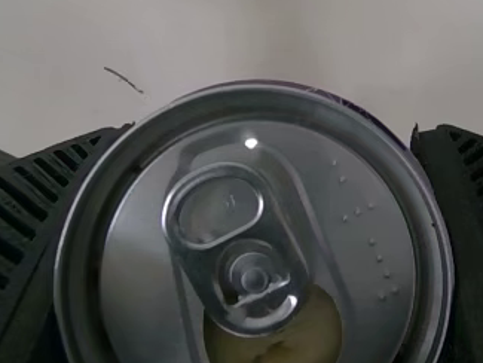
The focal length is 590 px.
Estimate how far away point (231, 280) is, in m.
0.078
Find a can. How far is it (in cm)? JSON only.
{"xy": [253, 272], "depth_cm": 7.8}
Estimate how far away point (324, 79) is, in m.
0.283
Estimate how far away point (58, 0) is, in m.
0.283
